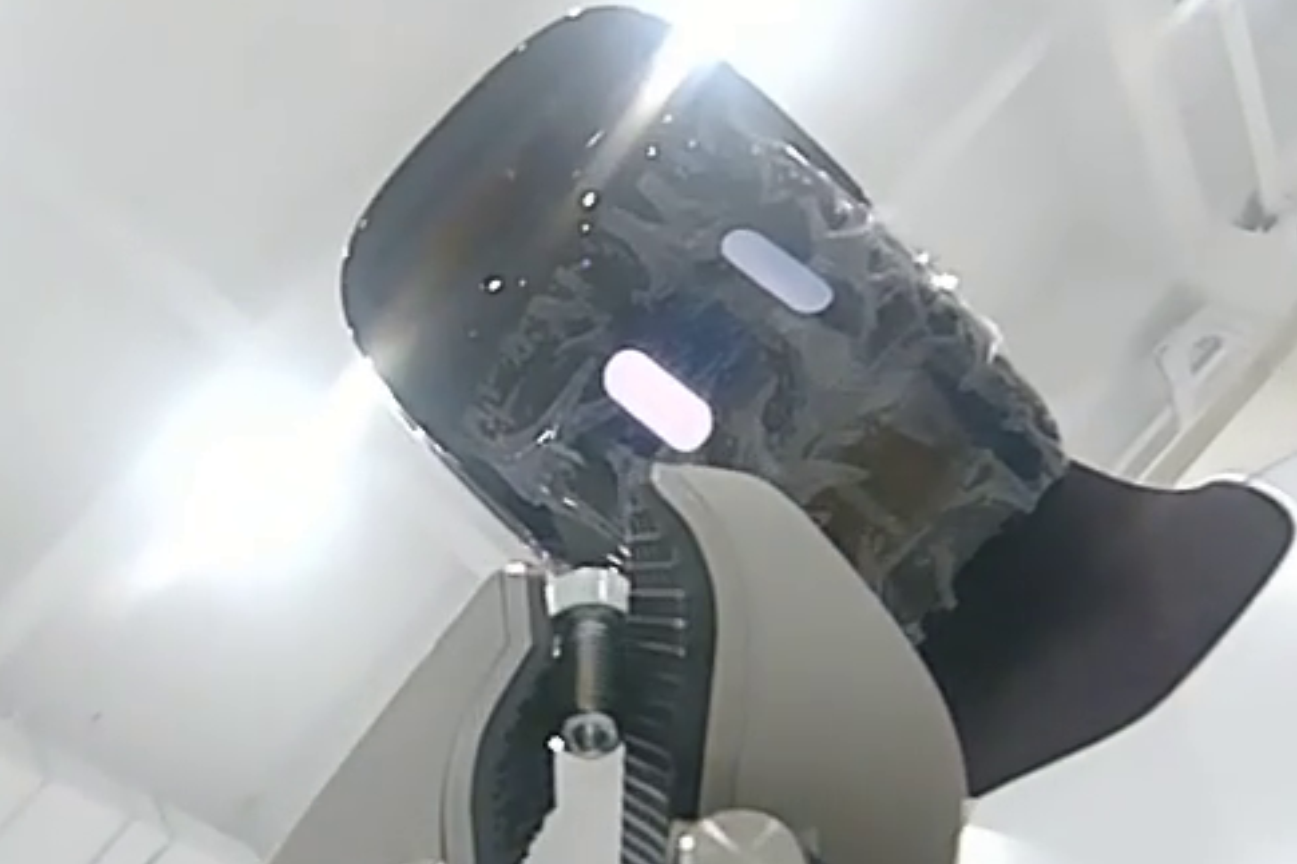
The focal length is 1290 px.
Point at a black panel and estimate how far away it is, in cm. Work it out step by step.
Pixel: (672, 306)
Endpoints: (444, 118), (939, 613)
Size in the image = √((939 - 444)² + (613 - 118)²) = 700 px
Actual size ≈ 20.5 cm
Distance from the camera = focal length · actual size / size in the image = 1290 · 20.5 / 700 = 37.8 cm
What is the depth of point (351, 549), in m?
4.013
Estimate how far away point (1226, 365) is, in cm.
488.9
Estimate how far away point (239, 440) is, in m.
3.754
